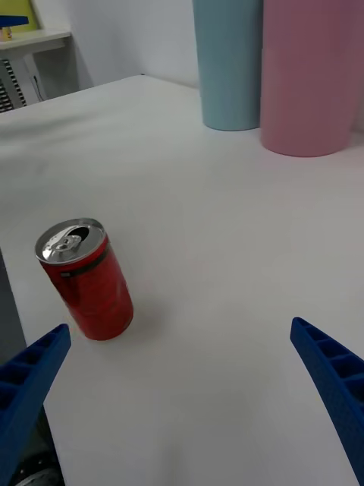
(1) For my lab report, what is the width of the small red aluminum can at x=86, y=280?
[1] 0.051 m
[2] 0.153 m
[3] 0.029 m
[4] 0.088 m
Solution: [1] 0.051 m
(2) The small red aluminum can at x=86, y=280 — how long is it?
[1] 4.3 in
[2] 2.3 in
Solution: [1] 4.3 in
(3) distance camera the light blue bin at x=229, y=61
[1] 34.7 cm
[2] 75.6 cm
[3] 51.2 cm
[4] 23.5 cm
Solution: [3] 51.2 cm
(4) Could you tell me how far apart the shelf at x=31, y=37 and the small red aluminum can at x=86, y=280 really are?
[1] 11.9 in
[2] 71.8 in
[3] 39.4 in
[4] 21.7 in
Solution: [2] 71.8 in
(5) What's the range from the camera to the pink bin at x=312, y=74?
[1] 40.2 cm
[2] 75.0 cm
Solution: [1] 40.2 cm
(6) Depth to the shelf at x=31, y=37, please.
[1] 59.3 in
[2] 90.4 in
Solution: [1] 59.3 in
